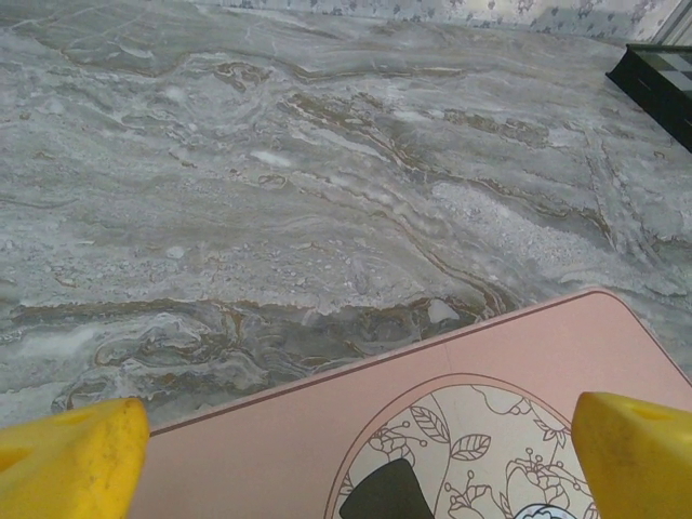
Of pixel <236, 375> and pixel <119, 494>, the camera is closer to pixel <119, 494>.
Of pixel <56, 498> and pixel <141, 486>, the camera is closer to pixel <56, 498>.
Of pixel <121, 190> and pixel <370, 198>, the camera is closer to pixel <121, 190>.
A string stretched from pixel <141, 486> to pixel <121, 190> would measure 23 cm.
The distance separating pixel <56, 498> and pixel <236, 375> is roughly 17 cm.
